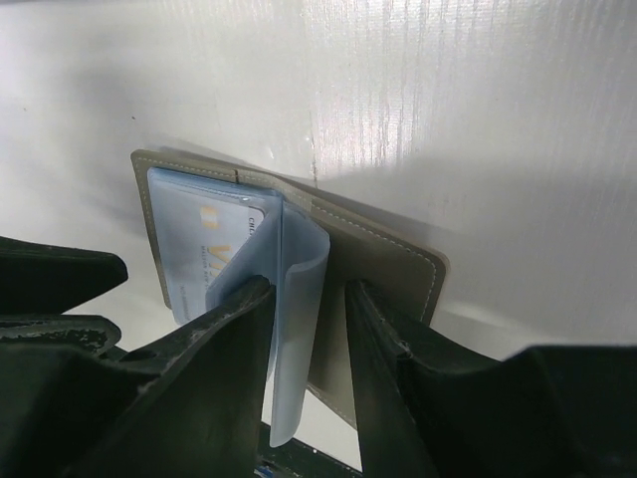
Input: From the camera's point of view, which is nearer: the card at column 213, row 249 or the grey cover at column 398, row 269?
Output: grey cover
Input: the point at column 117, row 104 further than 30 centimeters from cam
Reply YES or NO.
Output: NO
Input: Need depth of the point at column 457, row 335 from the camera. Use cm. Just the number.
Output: 15.9
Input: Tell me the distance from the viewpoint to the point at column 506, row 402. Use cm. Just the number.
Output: 3.5
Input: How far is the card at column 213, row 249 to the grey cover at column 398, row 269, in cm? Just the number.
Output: 8.9
